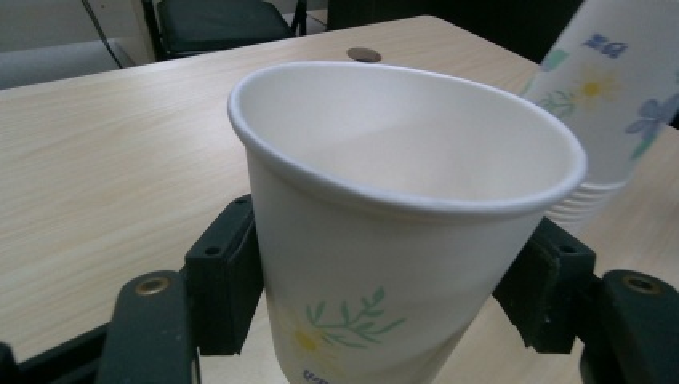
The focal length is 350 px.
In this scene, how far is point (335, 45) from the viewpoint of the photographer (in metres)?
0.49

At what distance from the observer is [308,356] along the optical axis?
0.08m

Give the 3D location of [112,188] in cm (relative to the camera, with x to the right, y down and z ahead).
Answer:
(-16.8, -0.3, 25.5)

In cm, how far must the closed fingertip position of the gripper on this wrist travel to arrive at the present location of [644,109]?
13.0

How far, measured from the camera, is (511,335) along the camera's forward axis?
217mm

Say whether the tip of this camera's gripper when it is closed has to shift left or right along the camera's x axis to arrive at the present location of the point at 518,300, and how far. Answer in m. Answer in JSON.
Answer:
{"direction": "right", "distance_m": 0.031}

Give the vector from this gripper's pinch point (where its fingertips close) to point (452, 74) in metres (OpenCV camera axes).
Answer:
(0.145, -0.169, 0.362)

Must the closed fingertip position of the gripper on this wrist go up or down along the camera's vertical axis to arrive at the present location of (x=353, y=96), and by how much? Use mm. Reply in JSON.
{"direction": "up", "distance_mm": 32}

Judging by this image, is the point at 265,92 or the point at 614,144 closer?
the point at 265,92

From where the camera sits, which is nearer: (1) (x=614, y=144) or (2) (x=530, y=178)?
(2) (x=530, y=178)

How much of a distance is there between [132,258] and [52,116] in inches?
7.23

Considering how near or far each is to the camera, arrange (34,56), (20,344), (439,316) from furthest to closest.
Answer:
1. (34,56)
2. (20,344)
3. (439,316)

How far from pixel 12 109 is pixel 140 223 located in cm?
18.7

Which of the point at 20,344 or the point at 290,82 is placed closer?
the point at 290,82

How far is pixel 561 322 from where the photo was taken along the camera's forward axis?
0.231 ft

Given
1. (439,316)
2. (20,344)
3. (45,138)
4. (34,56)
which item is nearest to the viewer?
(439,316)

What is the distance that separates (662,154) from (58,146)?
61.6 centimetres

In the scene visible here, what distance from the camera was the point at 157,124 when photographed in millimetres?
314

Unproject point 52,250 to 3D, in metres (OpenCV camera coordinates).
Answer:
(-0.179, 0.036, 0.214)

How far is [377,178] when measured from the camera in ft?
0.32

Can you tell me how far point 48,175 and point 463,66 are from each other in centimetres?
49.2

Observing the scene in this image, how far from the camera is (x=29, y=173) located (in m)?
0.25

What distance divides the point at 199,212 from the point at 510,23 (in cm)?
113.9

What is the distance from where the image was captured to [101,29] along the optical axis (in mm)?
1096

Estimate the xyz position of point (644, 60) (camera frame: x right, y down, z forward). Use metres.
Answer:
(0.121, -0.052, 0.137)

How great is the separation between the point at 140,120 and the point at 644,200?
48.5 centimetres

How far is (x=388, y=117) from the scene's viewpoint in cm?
9.3
